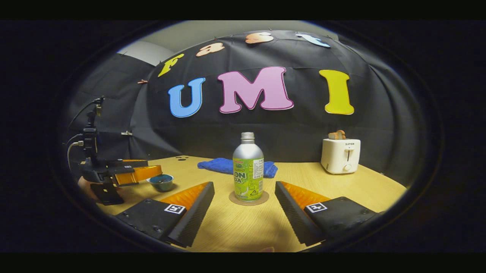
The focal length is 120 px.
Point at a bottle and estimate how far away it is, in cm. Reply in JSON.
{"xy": [248, 170], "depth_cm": 21.4}
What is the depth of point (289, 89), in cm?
43.5
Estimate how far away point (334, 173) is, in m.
0.316
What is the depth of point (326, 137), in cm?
45.7
